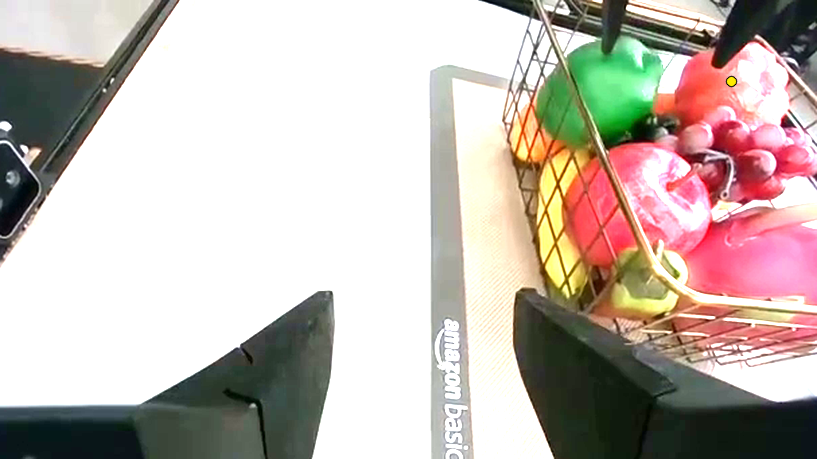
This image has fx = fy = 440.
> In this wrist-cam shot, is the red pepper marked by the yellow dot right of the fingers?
Yes.
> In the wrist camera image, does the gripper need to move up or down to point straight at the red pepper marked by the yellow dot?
Up.
